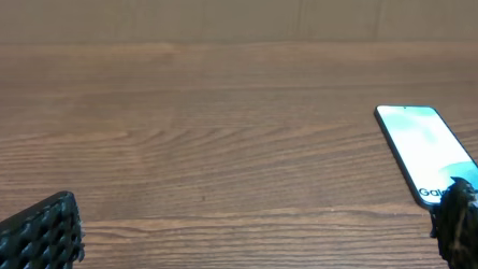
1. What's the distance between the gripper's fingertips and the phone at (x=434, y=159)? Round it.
About 13 inches
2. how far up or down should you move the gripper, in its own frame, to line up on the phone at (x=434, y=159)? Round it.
Down: 6 inches
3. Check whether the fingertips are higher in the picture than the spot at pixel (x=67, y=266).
Yes
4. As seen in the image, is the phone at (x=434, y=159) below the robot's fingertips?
No
